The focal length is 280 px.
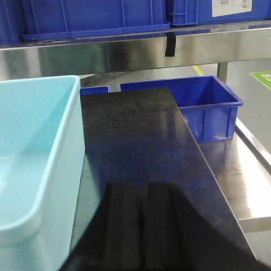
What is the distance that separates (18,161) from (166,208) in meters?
0.32

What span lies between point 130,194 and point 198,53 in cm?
48.6

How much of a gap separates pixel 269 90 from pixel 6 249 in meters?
2.87

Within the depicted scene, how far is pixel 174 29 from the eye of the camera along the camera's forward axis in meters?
0.70

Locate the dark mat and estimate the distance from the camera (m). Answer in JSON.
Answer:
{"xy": [128, 130], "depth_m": 0.438}

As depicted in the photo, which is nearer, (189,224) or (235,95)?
(189,224)

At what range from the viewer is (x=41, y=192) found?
0.537 ft

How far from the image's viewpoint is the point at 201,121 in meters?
1.16

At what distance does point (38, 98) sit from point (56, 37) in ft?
1.22

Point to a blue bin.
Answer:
(208, 101)

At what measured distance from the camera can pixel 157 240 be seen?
8.0 cm

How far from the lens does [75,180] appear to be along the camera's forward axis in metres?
0.29

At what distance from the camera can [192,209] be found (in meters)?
0.10

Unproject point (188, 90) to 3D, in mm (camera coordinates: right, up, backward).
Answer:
(271, 229, -1404)

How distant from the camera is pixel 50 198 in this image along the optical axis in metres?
0.18

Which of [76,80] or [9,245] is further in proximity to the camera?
[76,80]

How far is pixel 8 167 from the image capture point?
14.15 inches

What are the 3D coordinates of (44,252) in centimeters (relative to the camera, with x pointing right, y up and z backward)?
(-5.3, -6.8, -16.7)

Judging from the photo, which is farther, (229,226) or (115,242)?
(229,226)
